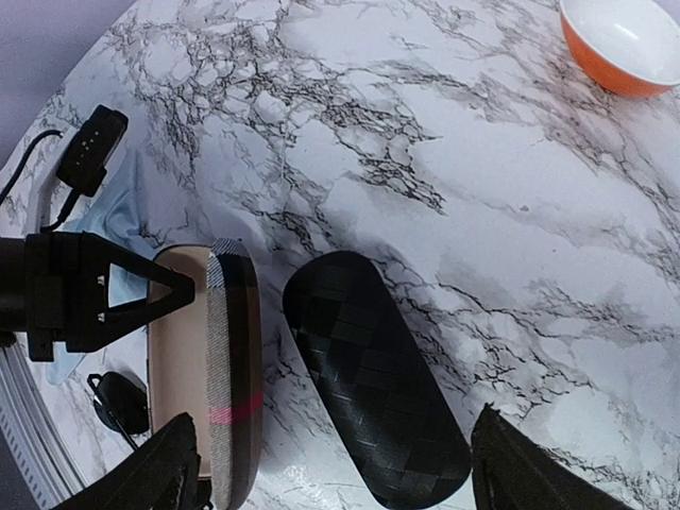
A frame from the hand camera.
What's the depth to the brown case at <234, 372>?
Roughly 6.5 in.

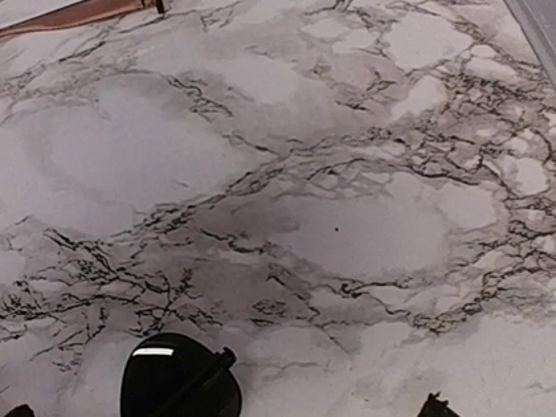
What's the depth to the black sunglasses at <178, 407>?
Roughly 6.6 in.

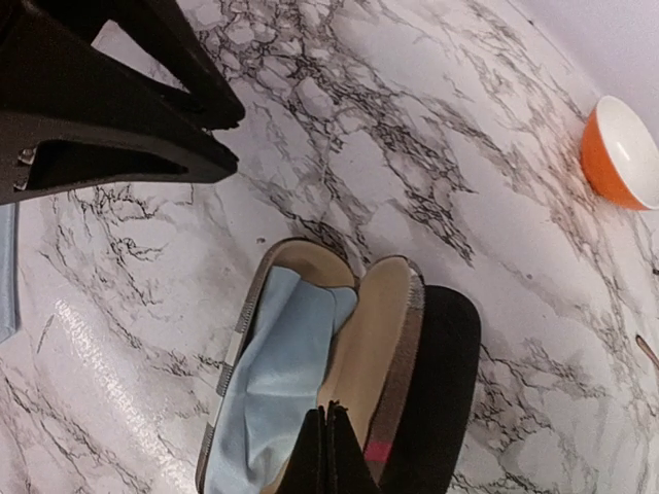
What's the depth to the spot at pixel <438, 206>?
Roughly 9.5 in.

